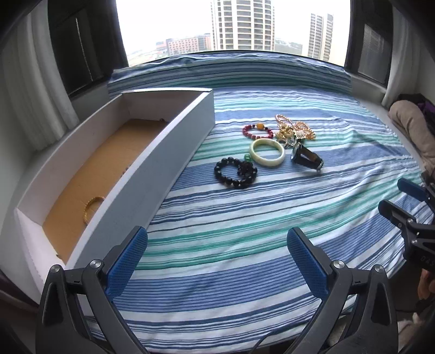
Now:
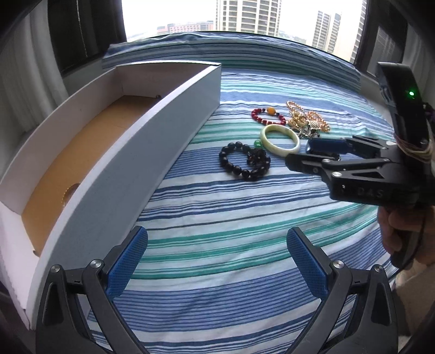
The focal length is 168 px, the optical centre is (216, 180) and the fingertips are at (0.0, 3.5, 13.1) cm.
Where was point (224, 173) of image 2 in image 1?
[218, 184]
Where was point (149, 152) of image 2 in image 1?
[157, 170]
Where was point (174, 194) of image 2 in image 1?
[178, 202]
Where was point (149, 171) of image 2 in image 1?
[158, 185]
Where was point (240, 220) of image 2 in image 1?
[231, 220]
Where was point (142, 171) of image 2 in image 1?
[153, 185]
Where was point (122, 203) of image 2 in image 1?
[138, 210]
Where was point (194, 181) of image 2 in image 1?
[194, 191]
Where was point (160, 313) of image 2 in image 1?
[168, 296]
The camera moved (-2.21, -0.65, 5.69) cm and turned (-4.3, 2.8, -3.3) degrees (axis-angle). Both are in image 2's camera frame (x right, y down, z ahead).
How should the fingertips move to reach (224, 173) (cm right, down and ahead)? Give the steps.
Match in image 1: (218, 184)
Lens distortion: small
With the camera's turn undone = (218, 184) rotated by (4.3, -2.8, 3.3) degrees = (210, 171)
Parallax in x = 210 - 224 = -14 px
Pixels from centre = 210 - 216 = -6 px
Depth = (focal length * move right - pixels from centre * move ahead) / parallax = (168 * (-2.21) - (-6) * 5.69) / (-14) = (-371.28 - (-34.14)) / (-14) = -337.14 / (-14) = 24.1 cm
Right of the camera = (x - centre x) * depth / focal length = (224 - 216) * 24.1 / 168 = 1.1 cm
Down from the camera = (y - centre y) * depth / focal length = (173 - 180) * 24.1 / 168 = -1.0 cm
Offset = (right, down, depth) - fingertips = (1.1, -1.0, 24.1) - (0.0, 3.5, 13.1) = (1.1, -4.5, 11.0) cm
Between the fingers? no
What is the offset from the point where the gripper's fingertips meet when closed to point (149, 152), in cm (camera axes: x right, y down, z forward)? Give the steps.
Match in image 1: (157, 170)
Lens distortion: small
With the camera's turn undone = (157, 170) rotated by (4.3, -2.8, 3.3) degrees = (148, 153)
Parallax in x = 148 - 149 = -1 px, too small to triangulate
Depth by eye ≈ 18.4 cm
Right of the camera ≈ -7.9 cm
Down from the camera ≈ -3.3 cm
Offset = (right, down, depth) - fingertips = (-7.9, -3.3, 18.4) - (0.0, 3.5, 13.1) = (-7.9, -6.8, 5.3) cm
Between the fingers? no
